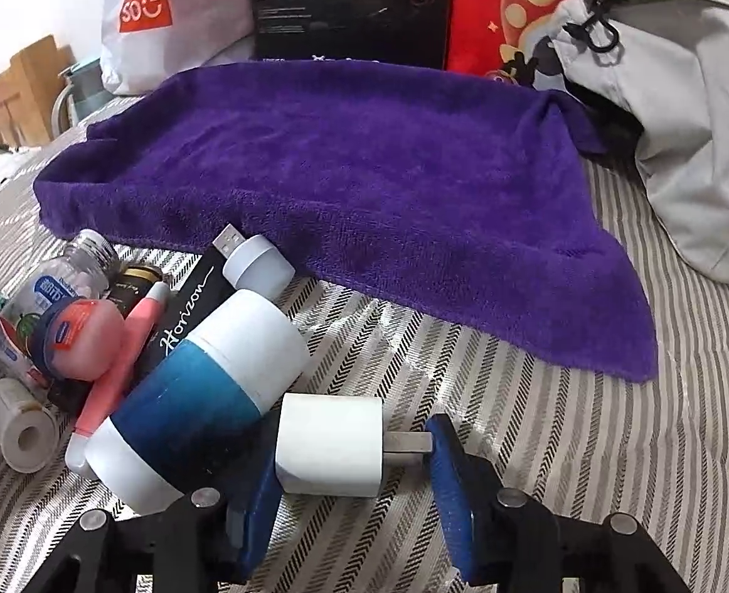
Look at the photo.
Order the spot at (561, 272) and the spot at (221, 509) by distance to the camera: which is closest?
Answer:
the spot at (221, 509)
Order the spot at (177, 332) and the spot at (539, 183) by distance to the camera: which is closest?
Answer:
the spot at (177, 332)
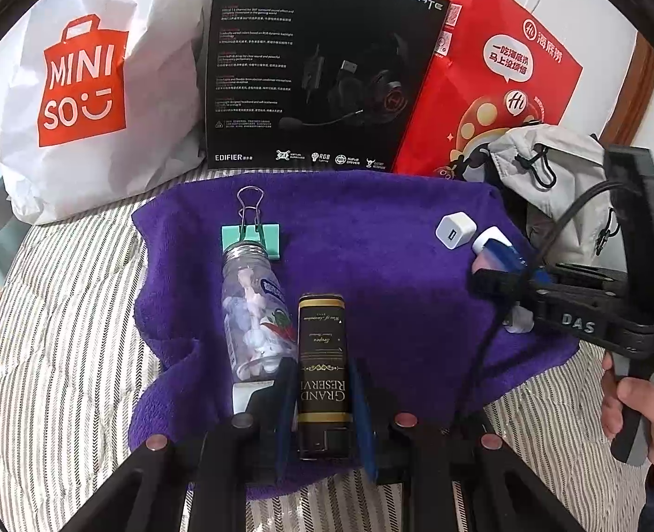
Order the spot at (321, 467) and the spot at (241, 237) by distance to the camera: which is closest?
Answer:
the spot at (321, 467)
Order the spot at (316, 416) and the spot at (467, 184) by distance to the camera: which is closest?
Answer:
the spot at (316, 416)
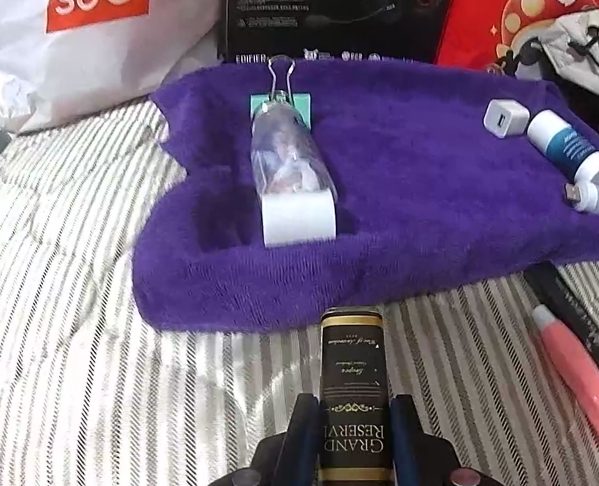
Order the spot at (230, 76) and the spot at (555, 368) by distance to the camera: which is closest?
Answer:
the spot at (555, 368)
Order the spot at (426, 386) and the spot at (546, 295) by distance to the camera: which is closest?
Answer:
the spot at (426, 386)
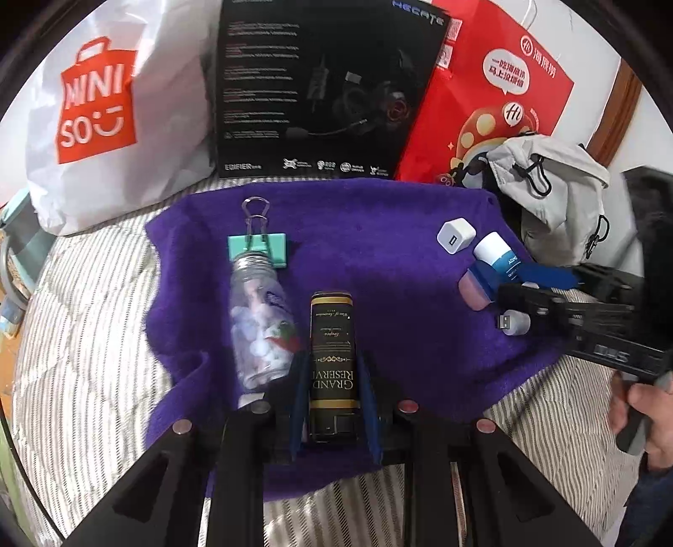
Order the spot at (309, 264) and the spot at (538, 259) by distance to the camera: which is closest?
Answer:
the spot at (309, 264)
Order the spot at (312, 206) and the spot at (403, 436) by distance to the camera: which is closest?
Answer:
the spot at (403, 436)
